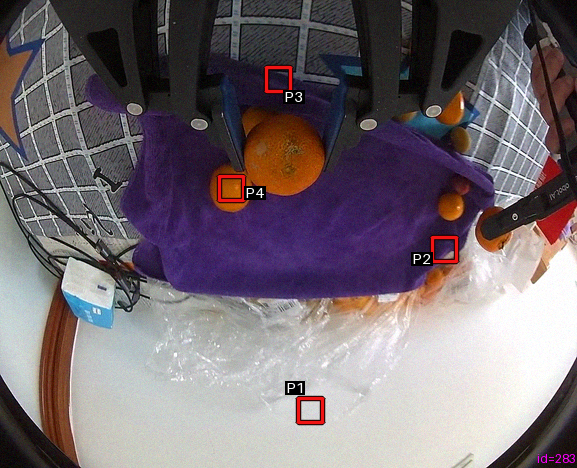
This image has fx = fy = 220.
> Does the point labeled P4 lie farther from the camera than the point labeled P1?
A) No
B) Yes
A) No
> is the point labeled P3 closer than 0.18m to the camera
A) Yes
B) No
A) Yes
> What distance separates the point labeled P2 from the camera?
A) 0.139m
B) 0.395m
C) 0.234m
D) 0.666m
C) 0.234m
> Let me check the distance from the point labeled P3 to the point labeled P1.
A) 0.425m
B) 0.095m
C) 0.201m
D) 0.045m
A) 0.425m
